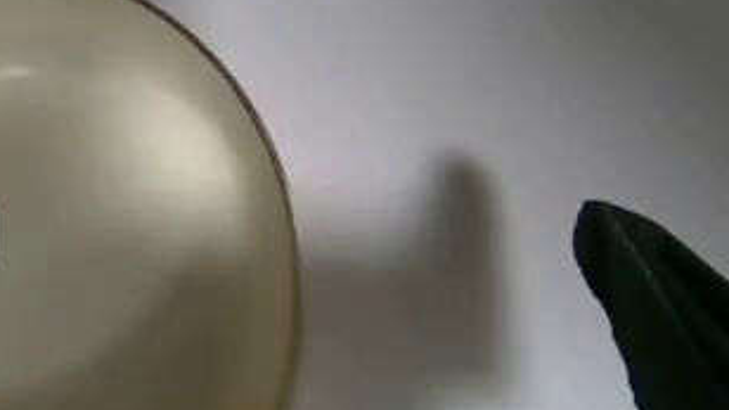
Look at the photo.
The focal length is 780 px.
The camera sees the bare shelf @ x=547, y=8 at a depth of 7.6 in.
From point x=524, y=318 to the small cream dish @ x=93, y=290 it is 3.9 in.
The distance separating point x=420, y=221 and the bare shelf @ x=547, y=8 is roughly 2.3 in.
The small cream dish @ x=93, y=290 has a depth from the camera of 7.1 in.
The camera sees point x=330, y=380 at a depth of 6.8 in.
Along the camera's viewing axis, point x=566, y=39 is 7.5 in out.
